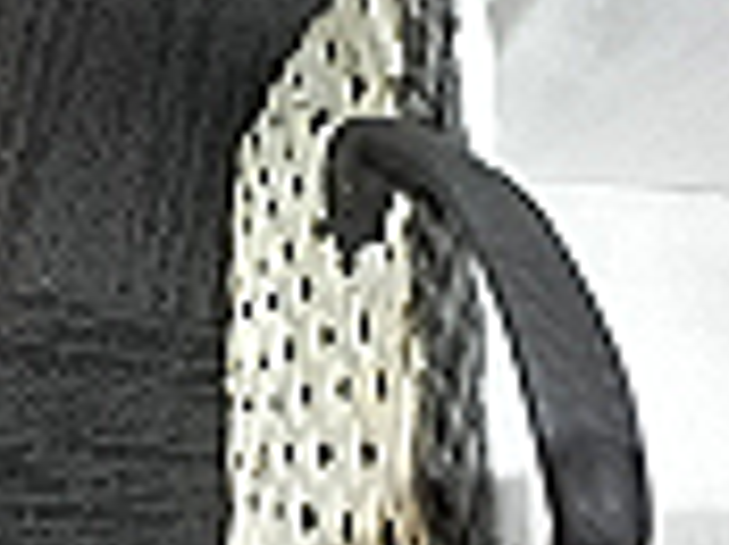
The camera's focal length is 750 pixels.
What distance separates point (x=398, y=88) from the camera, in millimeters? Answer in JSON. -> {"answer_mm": 159}
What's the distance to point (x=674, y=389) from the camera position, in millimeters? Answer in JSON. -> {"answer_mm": 358}
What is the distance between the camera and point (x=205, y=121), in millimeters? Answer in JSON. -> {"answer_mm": 316}
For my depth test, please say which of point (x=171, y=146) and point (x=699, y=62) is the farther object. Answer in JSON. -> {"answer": "point (x=171, y=146)"}
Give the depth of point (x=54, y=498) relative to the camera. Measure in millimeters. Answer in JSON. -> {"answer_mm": 265}
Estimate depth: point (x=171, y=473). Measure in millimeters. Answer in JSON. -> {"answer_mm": 280}
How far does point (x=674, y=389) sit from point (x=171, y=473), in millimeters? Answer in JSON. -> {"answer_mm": 235}
